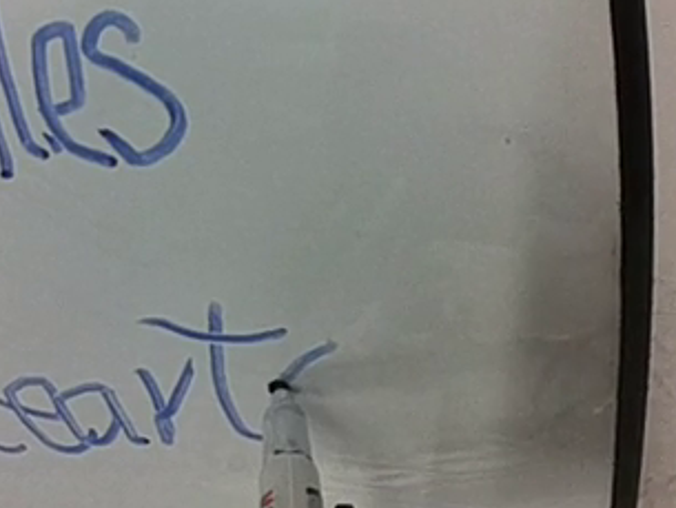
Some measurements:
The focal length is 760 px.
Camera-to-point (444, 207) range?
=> Maybe 13.1 centimetres.
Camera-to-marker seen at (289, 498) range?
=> Maybe 10.8 centimetres.
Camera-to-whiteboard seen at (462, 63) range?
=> Maybe 11.9 centimetres.
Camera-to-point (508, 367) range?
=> Maybe 14.3 centimetres.
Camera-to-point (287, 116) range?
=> Maybe 12.8 centimetres.
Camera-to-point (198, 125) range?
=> Maybe 13.2 centimetres.
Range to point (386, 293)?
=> About 14.1 centimetres.
